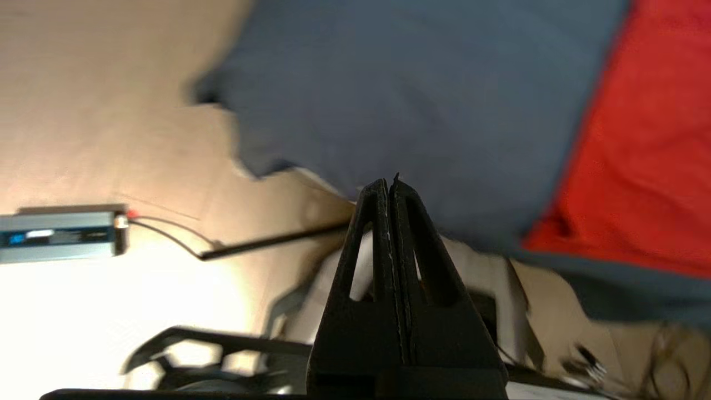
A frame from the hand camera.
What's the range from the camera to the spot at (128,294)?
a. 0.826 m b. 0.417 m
a
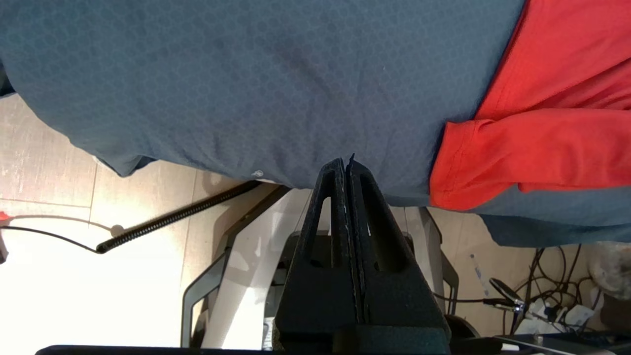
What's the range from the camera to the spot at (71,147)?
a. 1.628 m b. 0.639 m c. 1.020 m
b
